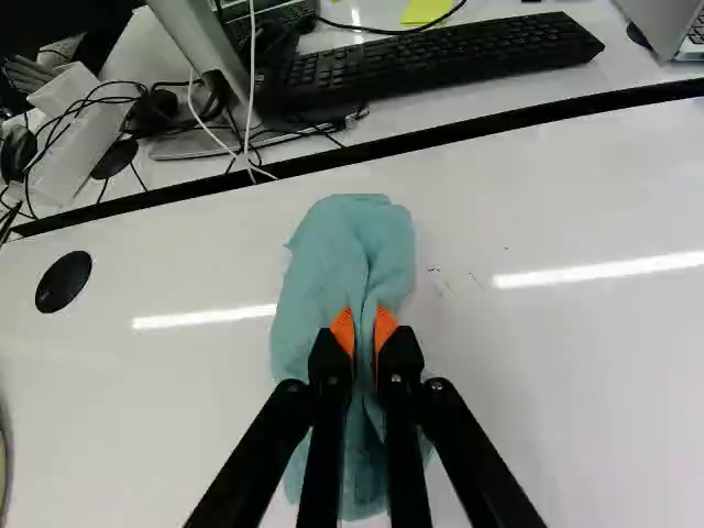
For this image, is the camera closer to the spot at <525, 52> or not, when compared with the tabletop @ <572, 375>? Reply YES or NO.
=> NO
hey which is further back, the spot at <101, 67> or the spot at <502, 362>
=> Farther: the spot at <101, 67>
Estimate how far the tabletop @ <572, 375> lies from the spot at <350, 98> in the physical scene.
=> Somewhere around 0.395 m.
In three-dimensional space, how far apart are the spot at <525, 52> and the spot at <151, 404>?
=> I get 0.571 m.
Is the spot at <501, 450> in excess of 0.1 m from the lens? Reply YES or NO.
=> YES
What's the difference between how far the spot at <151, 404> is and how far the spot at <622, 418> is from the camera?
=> Close to 0.066 m.
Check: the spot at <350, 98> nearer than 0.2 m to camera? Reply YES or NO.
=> NO
